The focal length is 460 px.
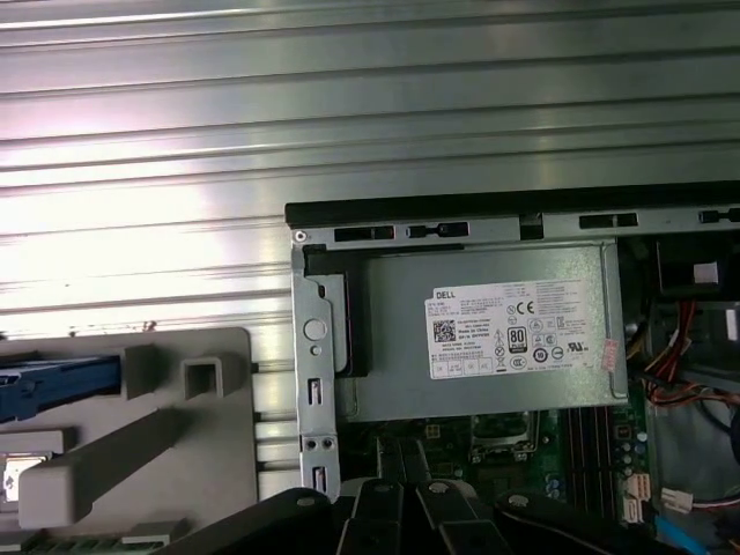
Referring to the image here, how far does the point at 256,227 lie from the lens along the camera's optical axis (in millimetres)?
376

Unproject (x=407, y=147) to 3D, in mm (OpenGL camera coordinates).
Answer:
(31, 113, -380)

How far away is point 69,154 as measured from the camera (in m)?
0.378

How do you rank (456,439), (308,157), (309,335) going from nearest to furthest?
(309,335)
(456,439)
(308,157)

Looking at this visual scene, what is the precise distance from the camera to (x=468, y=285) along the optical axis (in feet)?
0.706

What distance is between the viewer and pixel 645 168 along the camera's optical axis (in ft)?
1.251

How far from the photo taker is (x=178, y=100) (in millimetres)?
380

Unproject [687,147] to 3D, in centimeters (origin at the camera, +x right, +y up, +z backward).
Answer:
(26.9, 11.5, -38.3)

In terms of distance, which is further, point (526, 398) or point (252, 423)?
point (252, 423)

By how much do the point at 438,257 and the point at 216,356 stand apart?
0.660 feet

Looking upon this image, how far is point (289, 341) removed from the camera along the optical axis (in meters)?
0.372

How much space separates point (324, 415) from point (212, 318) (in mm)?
209

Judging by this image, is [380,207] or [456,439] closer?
[380,207]

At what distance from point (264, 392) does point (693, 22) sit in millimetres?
478

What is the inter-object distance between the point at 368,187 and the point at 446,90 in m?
0.106

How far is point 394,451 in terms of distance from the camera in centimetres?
14.7

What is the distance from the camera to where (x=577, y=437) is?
0.347 metres

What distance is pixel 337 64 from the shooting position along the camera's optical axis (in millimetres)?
382

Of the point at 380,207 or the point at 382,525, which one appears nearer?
the point at 382,525

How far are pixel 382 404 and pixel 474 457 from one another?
0.172 m

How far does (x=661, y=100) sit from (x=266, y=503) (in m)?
0.442

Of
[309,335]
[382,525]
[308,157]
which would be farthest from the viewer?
[308,157]

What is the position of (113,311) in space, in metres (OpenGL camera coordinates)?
(-0.210, -0.023, -0.373)
